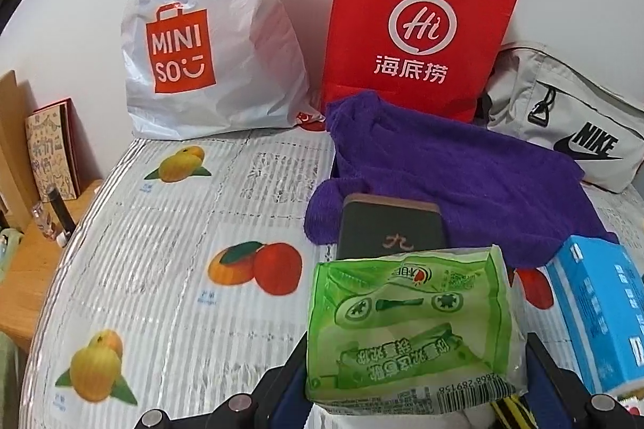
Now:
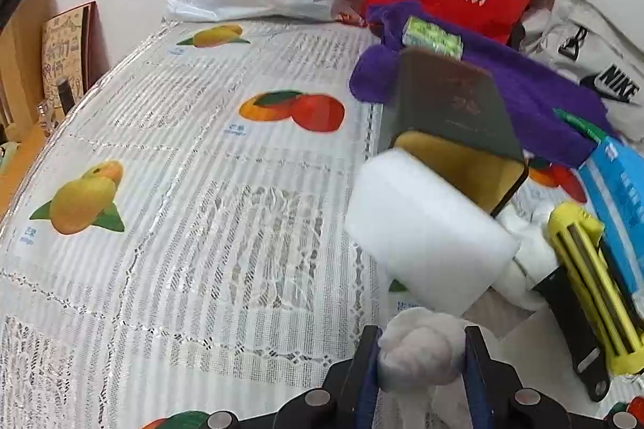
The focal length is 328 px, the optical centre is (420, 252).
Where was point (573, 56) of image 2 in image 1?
[543, 122]
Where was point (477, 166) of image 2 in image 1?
hidden
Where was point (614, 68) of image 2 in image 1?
[588, 125]
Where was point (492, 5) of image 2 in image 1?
[452, 81]
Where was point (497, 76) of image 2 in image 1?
[463, 165]
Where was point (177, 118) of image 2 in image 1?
[156, 282]
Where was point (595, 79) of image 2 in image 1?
[569, 141]
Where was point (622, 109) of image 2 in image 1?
[601, 166]
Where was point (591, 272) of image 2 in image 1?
out of view
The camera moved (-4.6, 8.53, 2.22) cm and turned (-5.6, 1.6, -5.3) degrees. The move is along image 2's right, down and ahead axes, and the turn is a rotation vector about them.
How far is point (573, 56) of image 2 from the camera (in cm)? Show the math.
In image 1: (543, 122)
Lens distortion: too large to triangulate
Estimated depth ≈ 40.2 cm
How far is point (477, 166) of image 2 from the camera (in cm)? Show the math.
In image 1: hidden, so can't triangulate
Estimated depth ≈ 17.3 cm
